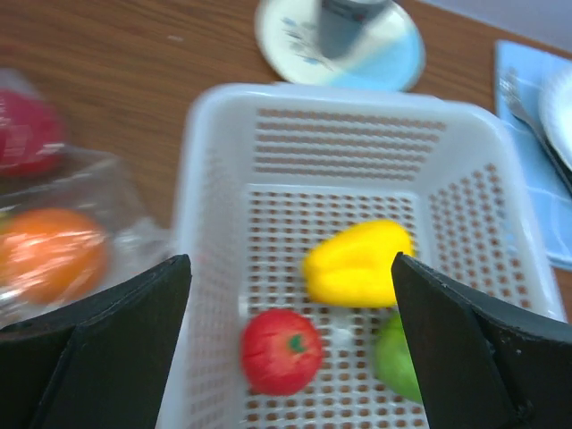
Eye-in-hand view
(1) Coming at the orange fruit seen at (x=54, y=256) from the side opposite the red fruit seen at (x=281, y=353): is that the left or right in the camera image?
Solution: left
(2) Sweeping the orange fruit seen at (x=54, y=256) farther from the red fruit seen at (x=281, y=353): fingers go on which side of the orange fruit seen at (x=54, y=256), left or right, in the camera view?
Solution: right
